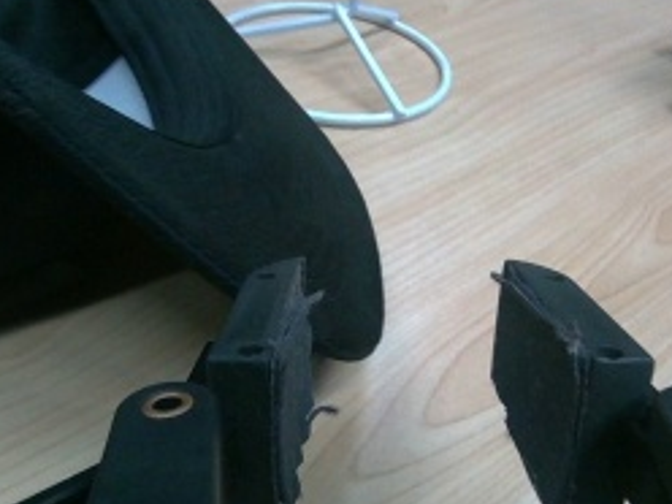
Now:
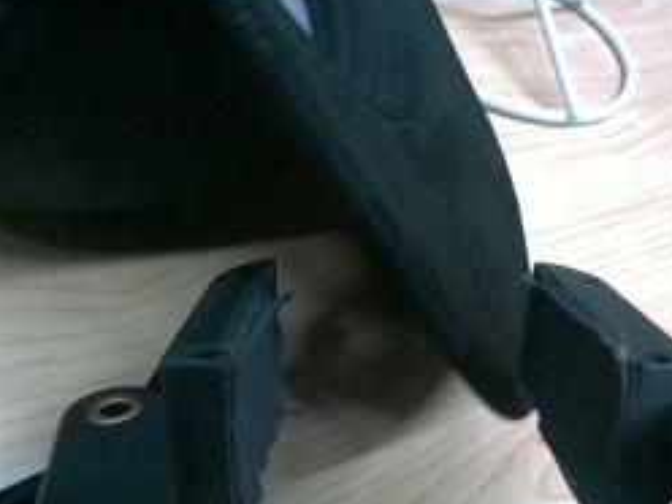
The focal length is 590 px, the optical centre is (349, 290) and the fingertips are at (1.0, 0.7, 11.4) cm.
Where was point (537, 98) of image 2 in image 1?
[368, 107]
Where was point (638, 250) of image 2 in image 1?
[477, 210]
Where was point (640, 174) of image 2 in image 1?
[469, 148]
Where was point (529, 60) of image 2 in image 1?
[356, 78]
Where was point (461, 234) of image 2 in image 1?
[302, 234]
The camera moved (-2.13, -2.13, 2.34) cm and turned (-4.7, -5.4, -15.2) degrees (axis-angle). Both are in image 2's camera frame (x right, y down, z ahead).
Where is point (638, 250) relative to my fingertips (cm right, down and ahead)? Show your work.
Same point in image 1: (477, 210)
Lens distortion: small
With the camera's turn undone = (477, 210) rotated by (4.7, 5.4, 15.2) degrees = (562, 203)
Disparity in x = 562 - 638 = -76 px
Pixels from centre = 562 - 349 = 213 px
Depth = (focal length × move right - pixels from centre × move ahead) / disparity = (590 × (-2.13) - 213 × 2.34) / (-76) = (-1256.7 - 498.42) / (-76) = -1755.12 / (-76) = 23.1 cm
Right of the camera = (x - centre x) × depth / focal length = (638 - 349) × 23.1 / 590 = 11.3 cm
Down from the camera = (y - centre y) × depth / focal length = (250 - 290) × 23.1 / 590 = -1.6 cm
Offset = (right, down, depth) - fingertips = (11.3, -1.6, 23.1) - (1.0, 0.7, 11.4) = (10.3, -2.3, 11.7) cm
Between the fingers? no
